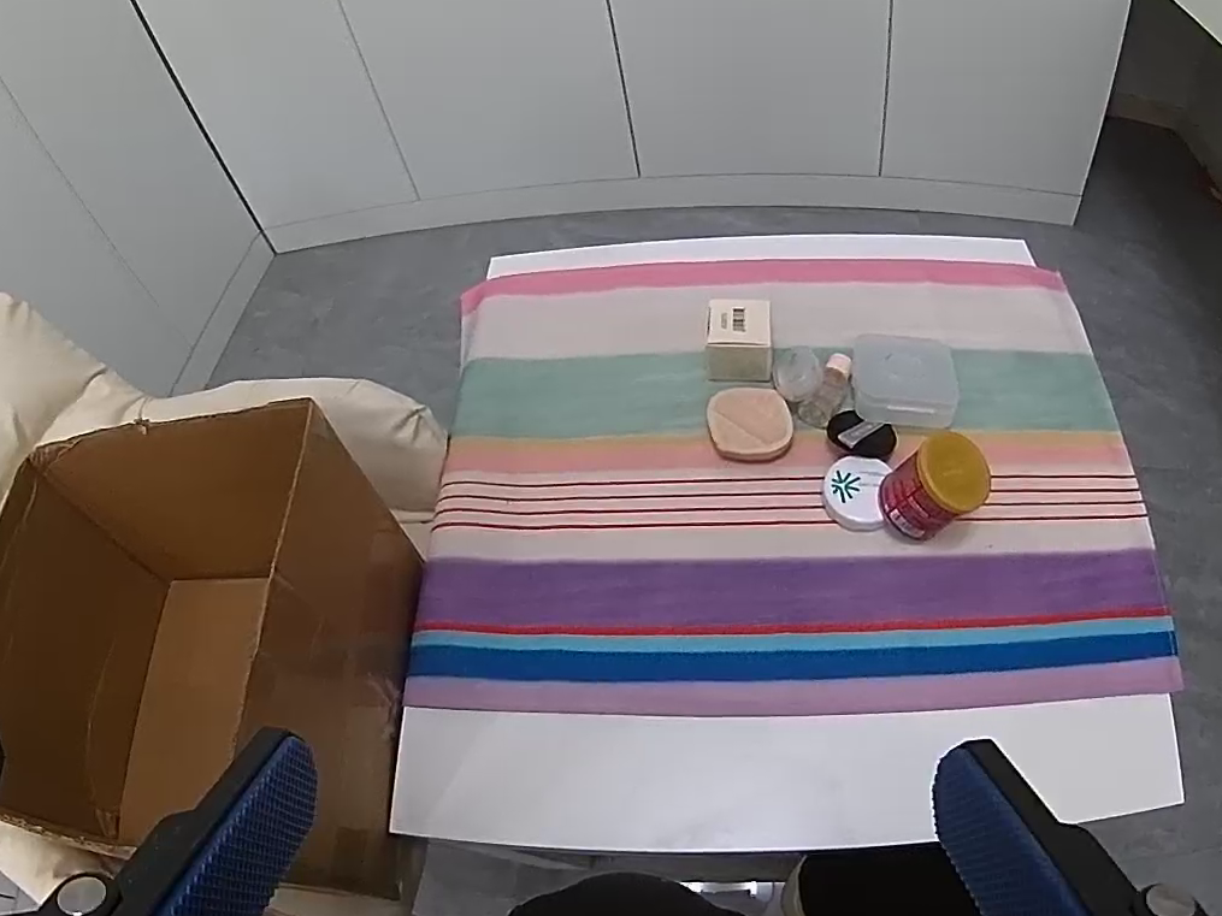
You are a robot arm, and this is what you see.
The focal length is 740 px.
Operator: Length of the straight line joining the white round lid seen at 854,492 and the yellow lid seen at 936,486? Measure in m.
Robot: ~0.076 m
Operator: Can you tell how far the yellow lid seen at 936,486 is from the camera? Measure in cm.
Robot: ~44.4 cm
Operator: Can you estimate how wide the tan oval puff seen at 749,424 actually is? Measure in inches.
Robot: ~2.6 in
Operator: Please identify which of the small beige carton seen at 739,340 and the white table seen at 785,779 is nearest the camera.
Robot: The white table
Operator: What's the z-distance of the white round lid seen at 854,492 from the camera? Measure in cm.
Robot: ~51.2 cm
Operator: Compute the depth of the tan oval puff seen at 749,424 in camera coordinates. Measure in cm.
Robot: ~55.3 cm
